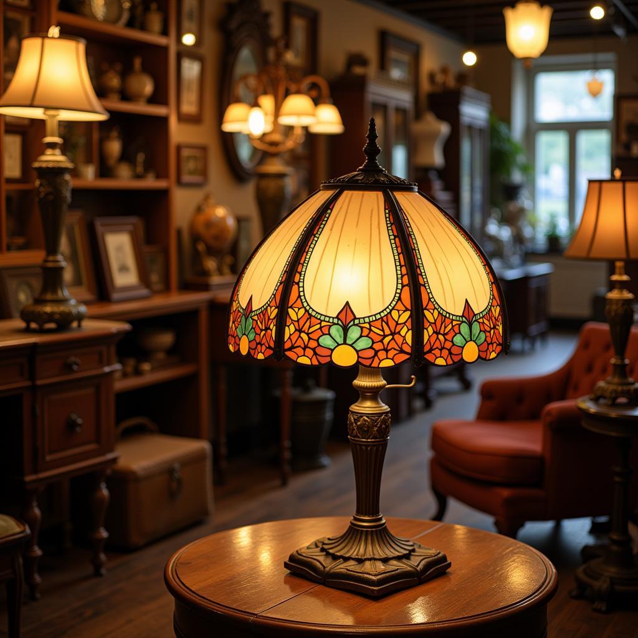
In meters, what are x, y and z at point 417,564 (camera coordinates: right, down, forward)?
(0.18, 0.44, 1.69)

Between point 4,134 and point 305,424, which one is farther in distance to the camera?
point 305,424

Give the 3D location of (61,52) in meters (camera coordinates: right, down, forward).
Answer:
(-0.84, -0.87, 3.04)

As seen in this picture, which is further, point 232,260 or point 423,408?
point 423,408

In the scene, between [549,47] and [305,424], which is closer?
[305,424]

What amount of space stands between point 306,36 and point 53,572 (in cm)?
376

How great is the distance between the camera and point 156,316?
14.9 feet

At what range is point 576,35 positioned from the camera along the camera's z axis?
920cm

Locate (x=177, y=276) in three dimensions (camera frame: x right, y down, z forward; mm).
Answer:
(-714, -216, 4699)

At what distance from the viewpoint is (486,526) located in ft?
13.1

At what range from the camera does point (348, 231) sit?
1511 millimetres

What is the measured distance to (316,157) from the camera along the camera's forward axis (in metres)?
5.91

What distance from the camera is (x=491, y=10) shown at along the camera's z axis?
7.83 metres

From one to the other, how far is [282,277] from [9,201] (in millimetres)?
2492

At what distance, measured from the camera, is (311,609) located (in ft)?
5.14

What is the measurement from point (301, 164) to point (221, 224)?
4.49 ft

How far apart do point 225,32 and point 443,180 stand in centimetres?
306

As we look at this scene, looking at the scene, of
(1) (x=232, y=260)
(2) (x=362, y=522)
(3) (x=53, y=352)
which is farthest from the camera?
(1) (x=232, y=260)

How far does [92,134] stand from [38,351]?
4.28 feet

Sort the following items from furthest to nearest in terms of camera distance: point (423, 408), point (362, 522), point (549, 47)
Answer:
point (549, 47) > point (423, 408) > point (362, 522)

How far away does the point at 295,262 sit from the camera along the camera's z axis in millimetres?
1508

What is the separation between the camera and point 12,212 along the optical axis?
3699mm

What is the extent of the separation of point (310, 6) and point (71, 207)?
2.52 m
